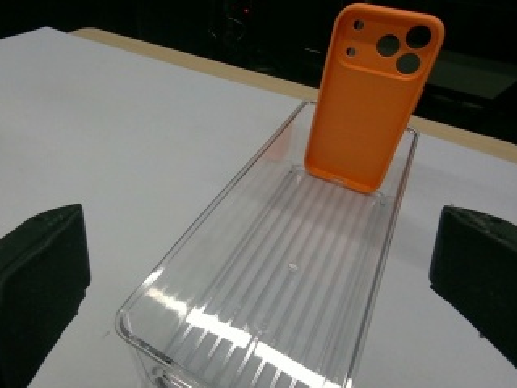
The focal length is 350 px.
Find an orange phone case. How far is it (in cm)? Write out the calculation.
Position in the image: (372, 97)
Endpoints: (322, 79), (413, 109)
Span in pixels = √((413 - 322)² + (109 - 79)²) = 96 px
Physical span ≈ 7.4 cm
Distance from the camera = focal length · physical span / span in pixels = 350 · 7.4 / 96 = 27.0 cm
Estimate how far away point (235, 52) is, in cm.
203.7
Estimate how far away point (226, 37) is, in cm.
196.8
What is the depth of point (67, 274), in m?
0.074
